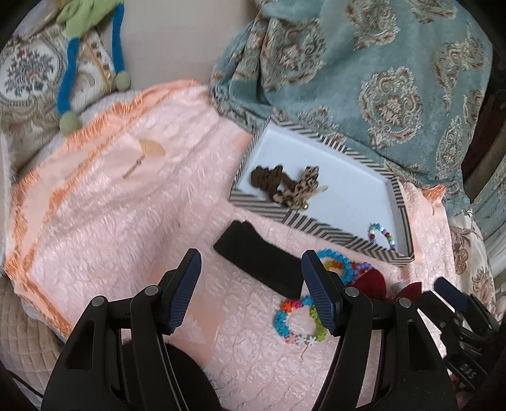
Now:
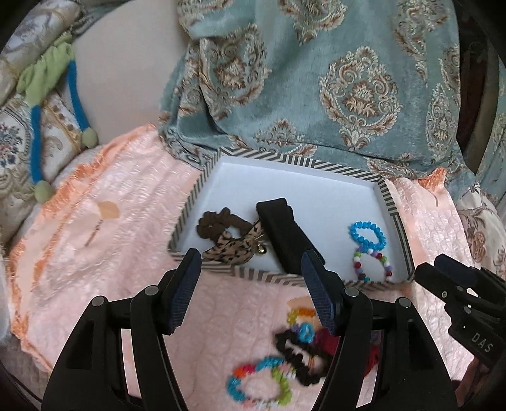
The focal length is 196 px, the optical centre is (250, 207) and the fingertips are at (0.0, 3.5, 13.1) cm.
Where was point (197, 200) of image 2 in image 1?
[250, 155]
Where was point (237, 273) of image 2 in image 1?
[287, 220]
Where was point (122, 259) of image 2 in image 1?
[176, 192]
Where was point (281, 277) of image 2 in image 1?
[324, 228]
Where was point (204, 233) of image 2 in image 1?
[257, 183]
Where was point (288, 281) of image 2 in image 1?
[325, 234]
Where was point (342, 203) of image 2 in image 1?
[361, 187]
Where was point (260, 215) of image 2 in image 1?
[307, 177]
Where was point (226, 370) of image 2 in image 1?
[274, 304]
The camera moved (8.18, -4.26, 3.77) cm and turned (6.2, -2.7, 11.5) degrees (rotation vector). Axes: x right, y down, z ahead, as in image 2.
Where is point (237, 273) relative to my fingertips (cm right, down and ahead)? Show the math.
In image 1: (287, 220)
Lens distortion: small
Without the rotation = (287, 220) rotated by (-6.2, 2.7, -11.5) degrees = (301, 233)
Shift in x = 301 - 237 = 64 px
Pixels from centre = 301 - 250 = 51 px
Depth = (focal length × move right - pixels from centre × move ahead) / shift = (196 × 8.18 - 51 × 3.77) / 64 = (1603.28 - 192.27) / 64 = 1411.01 / 64 = 22.0 cm
Right of the camera ≈ -1.5 cm
Down from the camera ≈ 7.8 cm
From the fingertips = (right, down, depth) - fingertips = (-1.5, 7.8, 22.0) - (0.0, 3.5, 13.1) = (-1.5, 4.3, 8.9) cm
Would the fingertips close on that exact spot? no
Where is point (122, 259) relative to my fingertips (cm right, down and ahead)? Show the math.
In image 1: (176, 192)
Lens distortion: too large to triangulate
Estimated depth ≈ 20.3 cm
Right of the camera ≈ -16.2 cm
Down from the camera ≈ 6.7 cm
From the fingertips = (right, down, depth) - fingertips = (-16.2, 6.7, 20.3) - (0.0, 3.5, 13.1) = (-16.2, 3.2, 7.2) cm
Would the fingertips close on that exact spot? no
